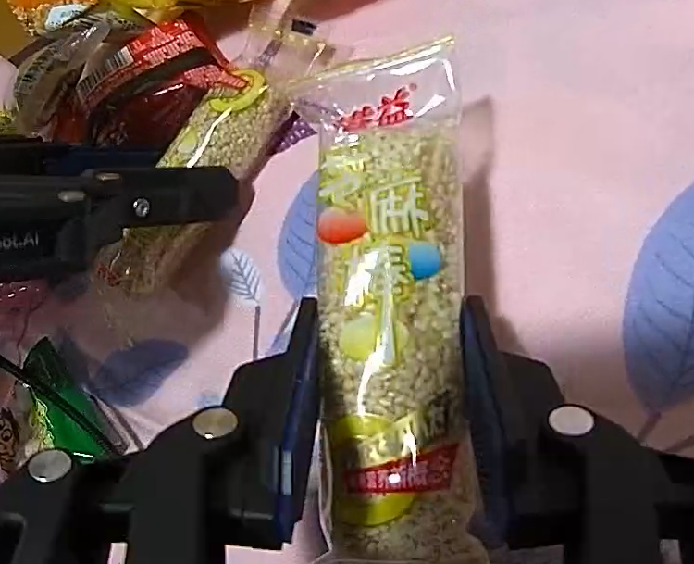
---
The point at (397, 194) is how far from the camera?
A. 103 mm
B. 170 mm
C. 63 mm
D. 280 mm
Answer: A
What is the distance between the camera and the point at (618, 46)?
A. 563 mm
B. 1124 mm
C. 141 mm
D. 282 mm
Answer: C
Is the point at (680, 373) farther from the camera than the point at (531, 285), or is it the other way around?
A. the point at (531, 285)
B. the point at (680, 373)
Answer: A
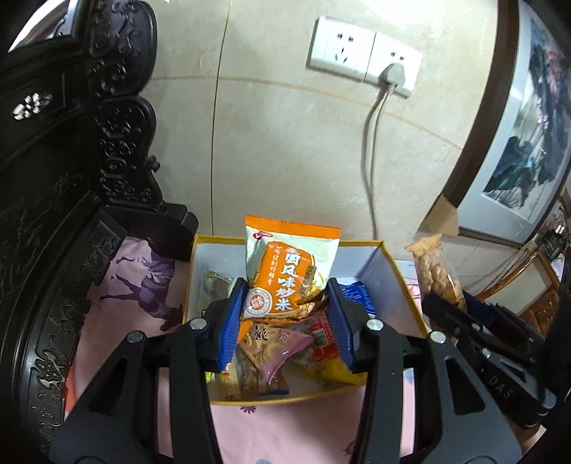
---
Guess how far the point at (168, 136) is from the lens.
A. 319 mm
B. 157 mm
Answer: A
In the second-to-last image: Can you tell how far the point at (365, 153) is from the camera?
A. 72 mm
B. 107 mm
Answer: B
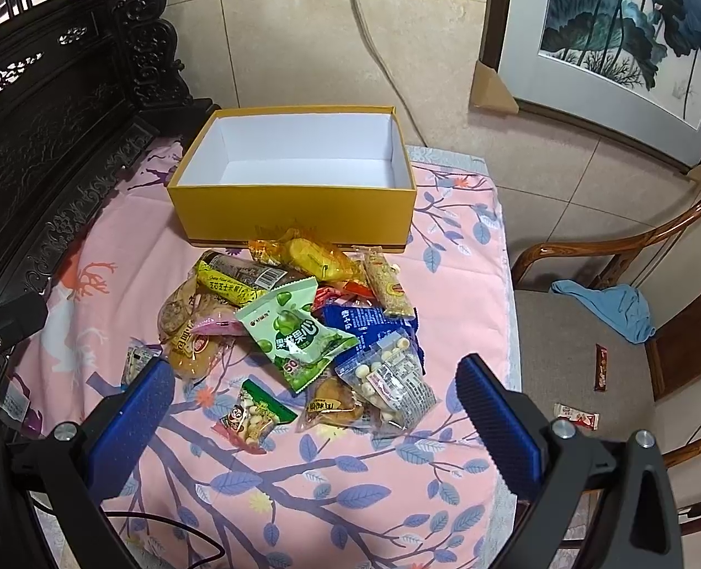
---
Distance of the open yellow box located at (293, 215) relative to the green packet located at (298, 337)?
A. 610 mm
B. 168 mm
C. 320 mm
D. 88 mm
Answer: B
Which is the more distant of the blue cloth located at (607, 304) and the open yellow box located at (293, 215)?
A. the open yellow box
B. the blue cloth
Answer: B
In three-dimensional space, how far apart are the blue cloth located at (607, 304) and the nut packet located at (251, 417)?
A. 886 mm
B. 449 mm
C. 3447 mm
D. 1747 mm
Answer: A
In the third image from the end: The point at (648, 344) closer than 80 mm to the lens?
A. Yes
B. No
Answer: B
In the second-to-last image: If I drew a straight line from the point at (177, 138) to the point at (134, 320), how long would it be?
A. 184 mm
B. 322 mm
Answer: B
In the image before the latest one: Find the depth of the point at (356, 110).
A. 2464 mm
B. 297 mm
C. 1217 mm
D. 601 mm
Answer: B
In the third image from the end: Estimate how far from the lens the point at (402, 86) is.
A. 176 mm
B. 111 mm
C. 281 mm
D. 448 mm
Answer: B
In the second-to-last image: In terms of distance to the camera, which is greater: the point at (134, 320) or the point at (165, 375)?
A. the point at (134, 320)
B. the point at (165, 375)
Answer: A
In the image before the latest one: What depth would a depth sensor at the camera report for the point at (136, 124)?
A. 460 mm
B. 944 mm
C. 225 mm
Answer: C
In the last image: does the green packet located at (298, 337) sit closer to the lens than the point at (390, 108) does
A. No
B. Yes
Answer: B
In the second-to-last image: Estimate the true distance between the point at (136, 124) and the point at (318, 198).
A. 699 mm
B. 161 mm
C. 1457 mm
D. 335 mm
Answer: D
